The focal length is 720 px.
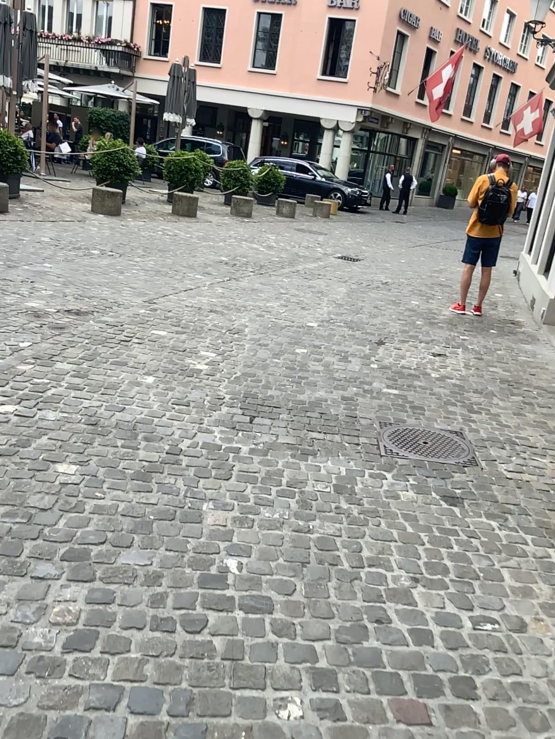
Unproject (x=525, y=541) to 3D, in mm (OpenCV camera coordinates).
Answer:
(1002, 695, 2871)

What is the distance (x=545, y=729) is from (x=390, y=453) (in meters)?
1.87

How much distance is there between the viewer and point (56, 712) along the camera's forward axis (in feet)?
5.65

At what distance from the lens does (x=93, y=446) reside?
326cm

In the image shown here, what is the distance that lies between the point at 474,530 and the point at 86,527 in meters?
1.53

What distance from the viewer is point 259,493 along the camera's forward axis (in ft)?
9.87

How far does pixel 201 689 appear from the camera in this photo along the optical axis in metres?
1.85

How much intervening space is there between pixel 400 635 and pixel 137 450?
1.57m

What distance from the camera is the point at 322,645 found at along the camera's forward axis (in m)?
2.08

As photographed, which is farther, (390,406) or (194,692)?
(390,406)

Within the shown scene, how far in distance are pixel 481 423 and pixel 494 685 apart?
2.46m

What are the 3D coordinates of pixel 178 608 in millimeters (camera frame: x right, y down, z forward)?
(-301, 724, 2169)

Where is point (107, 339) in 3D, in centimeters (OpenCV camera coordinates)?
(-117, -21, 497)

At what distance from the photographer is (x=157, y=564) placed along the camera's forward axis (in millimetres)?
2390

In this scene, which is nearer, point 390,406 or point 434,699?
point 434,699

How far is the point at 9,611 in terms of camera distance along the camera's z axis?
2.08m

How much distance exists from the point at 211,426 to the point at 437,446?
1.21 meters

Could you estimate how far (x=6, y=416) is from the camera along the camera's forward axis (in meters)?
3.47

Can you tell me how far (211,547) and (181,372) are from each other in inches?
81.0

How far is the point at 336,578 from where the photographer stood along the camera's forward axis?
8.01 ft
